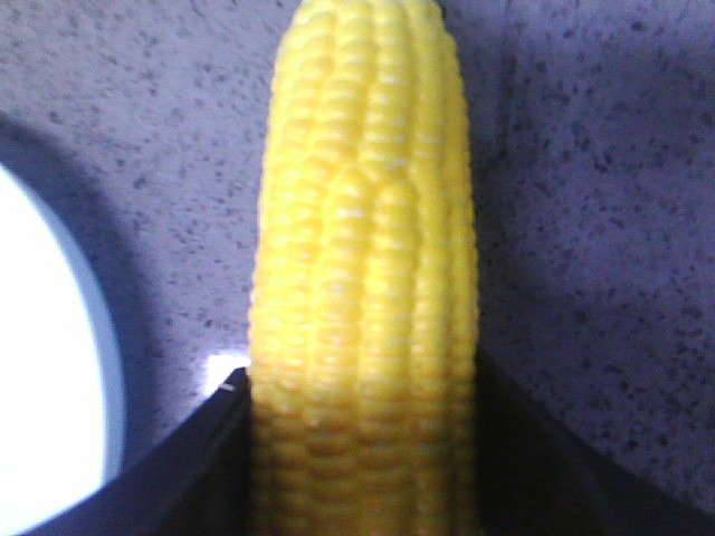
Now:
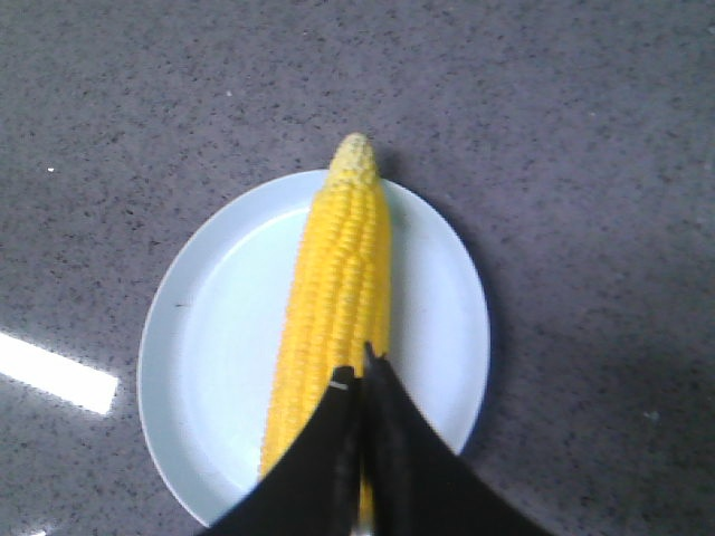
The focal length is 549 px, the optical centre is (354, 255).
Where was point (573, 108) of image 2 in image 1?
out of view
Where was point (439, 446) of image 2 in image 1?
on the gripper
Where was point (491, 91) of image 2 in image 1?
out of view
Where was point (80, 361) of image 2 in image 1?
out of view
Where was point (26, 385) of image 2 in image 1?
out of view
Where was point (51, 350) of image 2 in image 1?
out of view
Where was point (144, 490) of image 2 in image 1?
out of view
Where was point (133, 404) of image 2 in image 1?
out of view
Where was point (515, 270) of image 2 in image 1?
[156, 233]
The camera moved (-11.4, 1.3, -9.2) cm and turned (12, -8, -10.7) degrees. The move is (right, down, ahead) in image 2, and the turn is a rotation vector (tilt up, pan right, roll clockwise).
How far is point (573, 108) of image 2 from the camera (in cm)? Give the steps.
In image 1: out of view, so can't triangulate
Estimated depth ≈ 27.8 cm
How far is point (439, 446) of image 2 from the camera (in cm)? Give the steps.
In image 1: it moves with the camera, so can't triangulate
Estimated depth ≈ 8.1 cm
